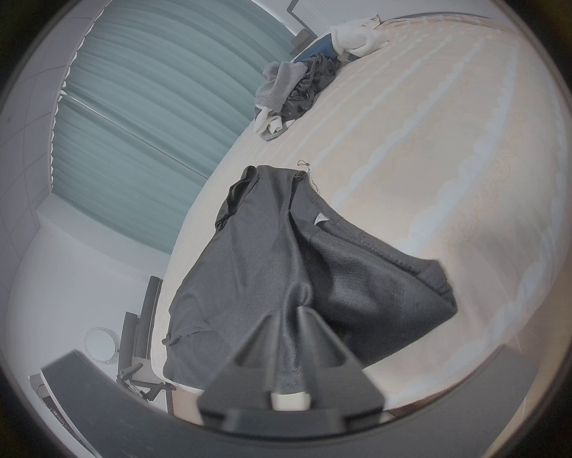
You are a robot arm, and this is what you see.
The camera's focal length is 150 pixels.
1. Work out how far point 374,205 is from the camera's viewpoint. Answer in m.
0.111 meters
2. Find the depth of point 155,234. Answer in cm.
188.8 centimeters
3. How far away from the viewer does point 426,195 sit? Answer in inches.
3.2 inches
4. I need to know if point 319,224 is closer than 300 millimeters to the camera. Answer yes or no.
yes
